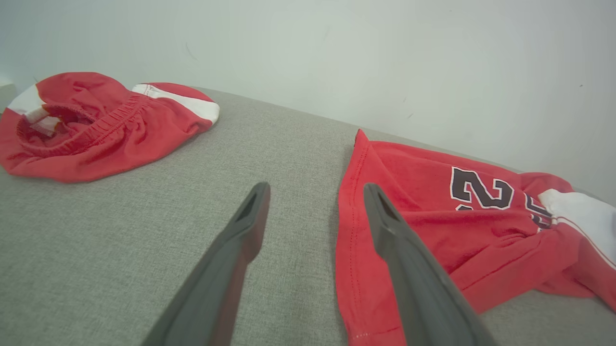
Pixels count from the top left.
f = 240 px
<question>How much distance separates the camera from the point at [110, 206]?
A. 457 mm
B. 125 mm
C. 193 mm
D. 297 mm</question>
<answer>C.</answer>
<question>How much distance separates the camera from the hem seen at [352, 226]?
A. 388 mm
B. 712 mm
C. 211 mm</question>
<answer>C.</answer>
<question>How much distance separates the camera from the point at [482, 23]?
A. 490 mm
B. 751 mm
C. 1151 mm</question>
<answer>A.</answer>
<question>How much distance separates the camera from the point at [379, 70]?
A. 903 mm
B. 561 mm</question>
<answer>B.</answer>
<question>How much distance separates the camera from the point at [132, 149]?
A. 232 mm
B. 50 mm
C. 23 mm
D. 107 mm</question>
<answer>A.</answer>
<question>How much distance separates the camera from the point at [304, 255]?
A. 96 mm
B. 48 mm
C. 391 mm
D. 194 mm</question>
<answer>D.</answer>
